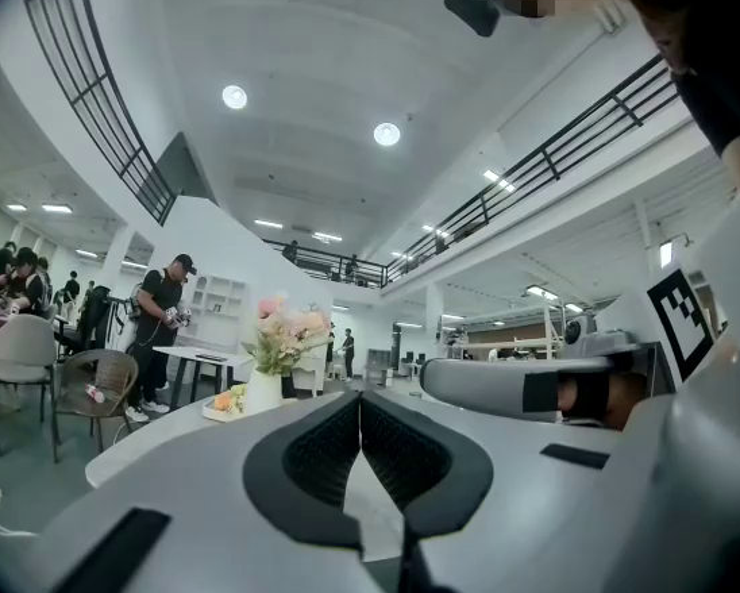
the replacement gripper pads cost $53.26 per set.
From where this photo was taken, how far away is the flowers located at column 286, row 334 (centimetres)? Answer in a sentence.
It's roughly 32 centimeters from the lens.
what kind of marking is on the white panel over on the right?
a black and white square marker pattern
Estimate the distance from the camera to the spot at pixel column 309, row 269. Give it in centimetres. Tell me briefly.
Depth: 521 centimeters.
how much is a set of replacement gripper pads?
$53.26 per set
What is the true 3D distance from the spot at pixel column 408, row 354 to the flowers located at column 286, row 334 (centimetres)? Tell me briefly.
Around 575 centimeters.
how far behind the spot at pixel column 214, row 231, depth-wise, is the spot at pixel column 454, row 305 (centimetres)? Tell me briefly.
Roughly 101 centimeters.
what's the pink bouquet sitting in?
it's in a white vase.
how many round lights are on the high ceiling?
there are two round lights.
